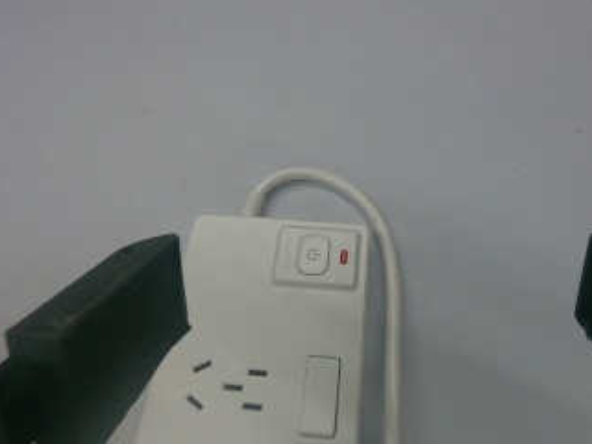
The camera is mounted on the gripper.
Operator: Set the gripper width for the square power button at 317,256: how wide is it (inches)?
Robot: 1.5
